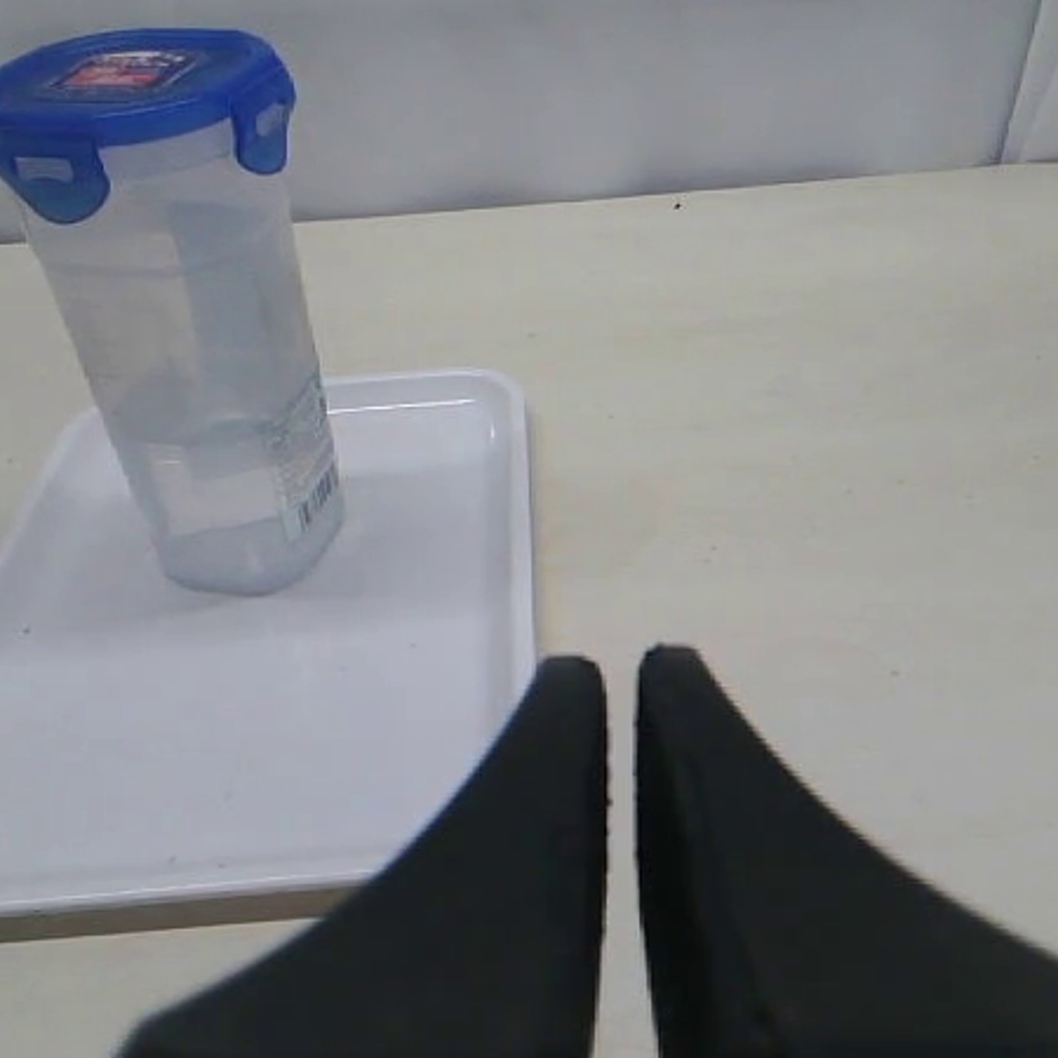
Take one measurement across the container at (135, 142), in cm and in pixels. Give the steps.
True size ≈ 18.5 cm
Opposite edges: (102, 36), (323, 551)
Size in pixels = √((323 - 102)² + (551 - 36)²) = 560 px
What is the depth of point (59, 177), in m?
0.309
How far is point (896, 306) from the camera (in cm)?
57.8
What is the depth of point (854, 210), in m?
0.681
